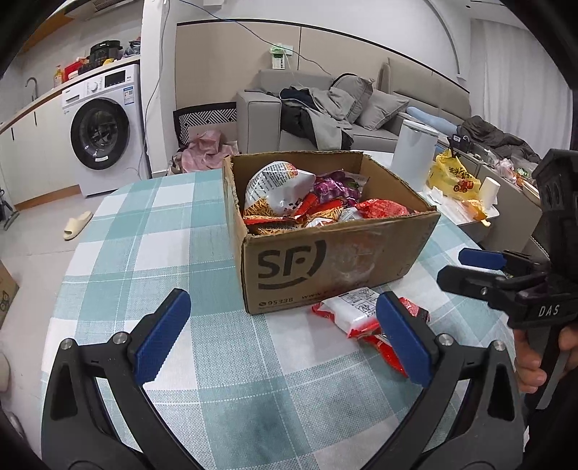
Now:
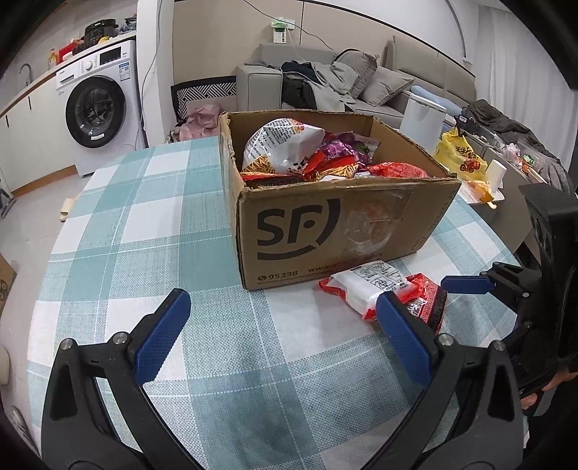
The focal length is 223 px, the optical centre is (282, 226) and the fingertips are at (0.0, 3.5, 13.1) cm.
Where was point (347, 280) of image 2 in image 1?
[335, 305]
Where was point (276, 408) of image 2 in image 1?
[275, 413]
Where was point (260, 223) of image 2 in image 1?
[260, 261]
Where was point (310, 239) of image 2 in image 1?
[302, 272]
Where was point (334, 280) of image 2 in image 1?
[325, 305]
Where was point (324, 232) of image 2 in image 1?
[314, 266]
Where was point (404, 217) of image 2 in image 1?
[386, 250]
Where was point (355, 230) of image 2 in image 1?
[341, 263]
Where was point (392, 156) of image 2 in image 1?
[379, 191]
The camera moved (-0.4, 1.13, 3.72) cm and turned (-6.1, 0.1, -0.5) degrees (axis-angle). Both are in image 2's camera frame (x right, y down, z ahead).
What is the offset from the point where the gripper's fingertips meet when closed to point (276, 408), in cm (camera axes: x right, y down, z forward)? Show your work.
Match in image 1: (275, 413)
Lens distortion: too large to triangulate
Estimated depth ~ 13.7 cm
Right of the camera ~ -0.5 cm
Down from the camera ~ 14.9 cm
Offset = (right, down, depth) - fingertips = (-0.5, 14.9, 13.7) - (0.0, 3.5, 13.1) = (-0.5, 11.4, 0.6) cm
Between the fingers? no
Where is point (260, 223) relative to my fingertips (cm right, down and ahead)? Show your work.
Match in image 1: (260, 261)
Lens distortion: small
Without the rotation = (260, 261) rotated by (6.1, -0.1, 0.5) degrees = (260, 237)
Disparity in y = 237 - 223 = 14 px
Pixels from centre = 237 - 226 = 11 px
Depth = (focal length * move down - pixels from centre * move ahead) / disparity = (223 * 1.13 - 11 * 3.72) / 14 = (251.99 - 40.92) / 14 = 211.07 / 14 = 15.1 cm
Right of the camera = (x - centre x) * depth / focal length = (260 - 282) * 15.1 / 223 = -1.5 cm
Down from the camera = (y - centre y) * depth / focal length = (223 - 226) * 15.1 / 223 = -0.2 cm
Offset = (right, down, depth) - fingertips = (-1.5, -0.2, 15.1) - (0.0, 3.5, 13.1) = (-1.5, -3.7, 2.0) cm
Between the fingers? no
